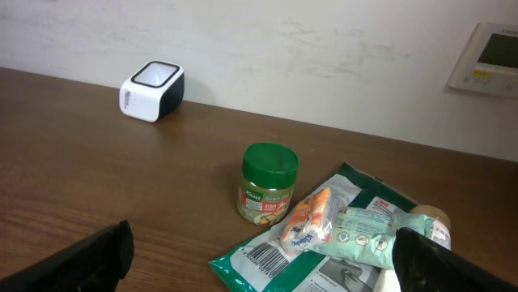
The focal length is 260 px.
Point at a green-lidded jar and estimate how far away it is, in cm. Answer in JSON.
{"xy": [270, 161], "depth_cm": 29.8}
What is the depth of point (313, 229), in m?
0.26
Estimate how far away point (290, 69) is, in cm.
55.8
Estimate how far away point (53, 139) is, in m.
0.42
